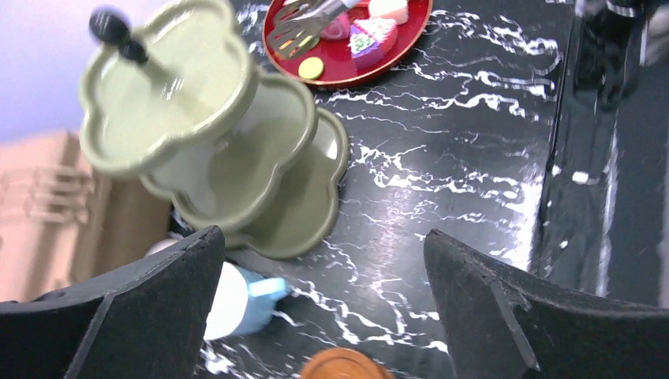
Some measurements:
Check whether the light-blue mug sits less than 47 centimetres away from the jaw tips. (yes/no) Yes
